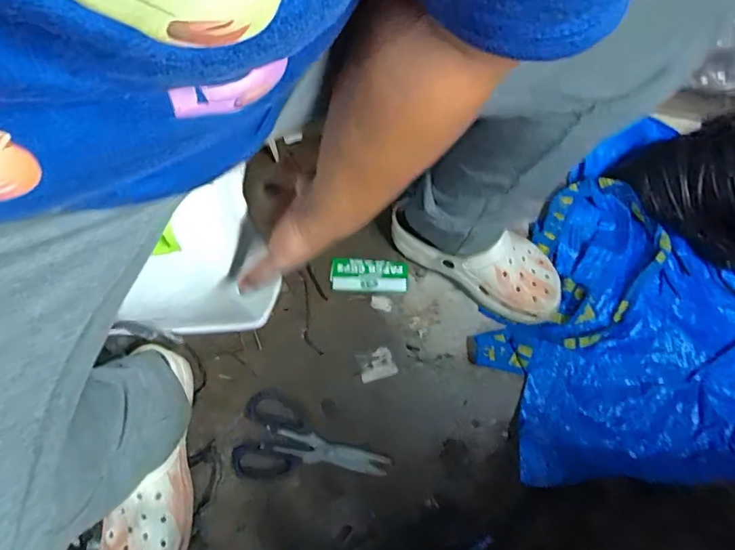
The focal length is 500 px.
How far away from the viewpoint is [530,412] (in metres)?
0.613

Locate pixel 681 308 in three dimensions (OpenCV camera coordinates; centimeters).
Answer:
(41.1, 4.4, 65.2)

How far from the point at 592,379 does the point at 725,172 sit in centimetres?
32.2

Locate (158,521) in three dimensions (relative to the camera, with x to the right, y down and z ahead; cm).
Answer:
(-21.8, 25.7, 51.8)

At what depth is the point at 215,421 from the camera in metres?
0.597

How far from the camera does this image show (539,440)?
23.54 inches

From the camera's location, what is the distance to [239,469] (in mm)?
584

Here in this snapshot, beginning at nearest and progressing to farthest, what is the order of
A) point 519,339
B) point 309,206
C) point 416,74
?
point 416,74 < point 309,206 < point 519,339

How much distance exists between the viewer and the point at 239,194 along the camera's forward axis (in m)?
0.480

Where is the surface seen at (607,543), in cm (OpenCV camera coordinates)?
(25.1, 28.2, 52.1)

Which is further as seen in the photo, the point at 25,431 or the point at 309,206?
the point at 309,206

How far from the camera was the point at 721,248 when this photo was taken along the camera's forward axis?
2.250ft

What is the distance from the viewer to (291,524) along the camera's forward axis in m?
0.569

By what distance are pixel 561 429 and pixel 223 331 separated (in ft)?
1.417

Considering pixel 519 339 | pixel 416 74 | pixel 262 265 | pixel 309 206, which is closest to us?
pixel 416 74

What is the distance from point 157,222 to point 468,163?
29.7cm

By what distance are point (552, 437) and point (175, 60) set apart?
0.600 meters

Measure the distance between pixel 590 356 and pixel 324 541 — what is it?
394 mm

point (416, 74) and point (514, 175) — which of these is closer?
point (416, 74)

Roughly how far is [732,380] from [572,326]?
21.3cm

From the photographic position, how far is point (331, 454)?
23.25 inches

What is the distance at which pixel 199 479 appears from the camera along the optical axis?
574 millimetres

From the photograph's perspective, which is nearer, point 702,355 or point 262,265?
point 262,265
